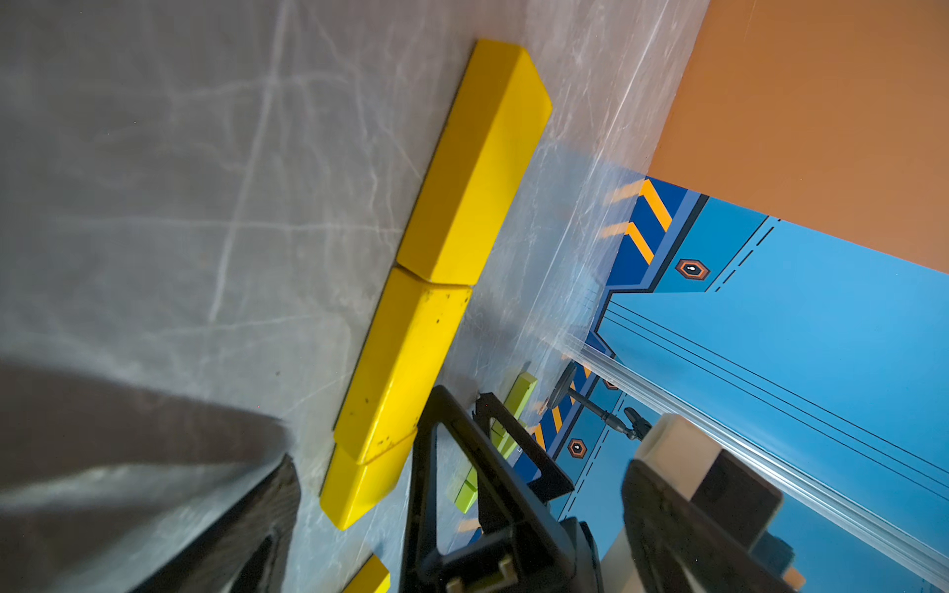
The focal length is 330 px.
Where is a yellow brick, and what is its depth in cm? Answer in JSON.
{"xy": [420, 312], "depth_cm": 9.5}
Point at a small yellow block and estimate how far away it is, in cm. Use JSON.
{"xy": [357, 485], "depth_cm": 11.2}
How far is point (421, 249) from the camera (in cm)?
9.3
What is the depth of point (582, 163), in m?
0.199
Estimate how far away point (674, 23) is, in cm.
22.5
